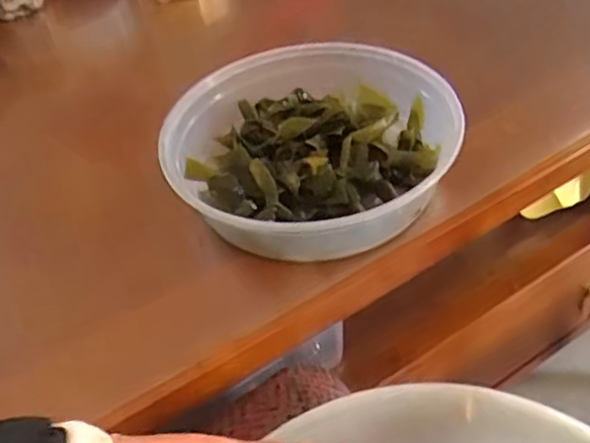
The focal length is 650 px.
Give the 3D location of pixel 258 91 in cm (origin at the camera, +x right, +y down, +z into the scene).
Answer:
(-3.5, -12.5, 62.8)

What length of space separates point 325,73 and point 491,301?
30.1cm

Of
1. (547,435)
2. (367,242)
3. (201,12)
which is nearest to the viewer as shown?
(547,435)

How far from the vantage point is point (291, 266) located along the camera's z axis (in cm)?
51.1

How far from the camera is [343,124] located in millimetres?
577

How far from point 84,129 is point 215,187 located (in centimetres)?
49.7

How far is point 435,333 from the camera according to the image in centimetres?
68.3

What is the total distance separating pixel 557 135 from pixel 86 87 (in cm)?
64.2

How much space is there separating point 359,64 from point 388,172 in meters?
0.13

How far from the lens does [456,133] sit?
1.626 ft

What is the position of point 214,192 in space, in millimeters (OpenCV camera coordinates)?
(-64, -24, 529)

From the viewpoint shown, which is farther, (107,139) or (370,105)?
(107,139)

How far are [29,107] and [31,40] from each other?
92mm

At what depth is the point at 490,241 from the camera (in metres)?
0.79

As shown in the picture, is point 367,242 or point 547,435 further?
point 367,242

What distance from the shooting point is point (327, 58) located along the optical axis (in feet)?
2.04

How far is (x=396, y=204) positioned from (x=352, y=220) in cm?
3.4

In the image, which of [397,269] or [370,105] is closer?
[397,269]

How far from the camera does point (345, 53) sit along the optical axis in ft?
2.04

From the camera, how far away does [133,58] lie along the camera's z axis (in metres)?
0.94

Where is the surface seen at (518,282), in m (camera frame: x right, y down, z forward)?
(0.245, 0.067, 0.712)

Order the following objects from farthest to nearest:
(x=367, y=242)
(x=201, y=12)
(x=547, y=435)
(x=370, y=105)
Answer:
(x=201, y=12), (x=370, y=105), (x=367, y=242), (x=547, y=435)

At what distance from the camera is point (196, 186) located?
21.51 inches
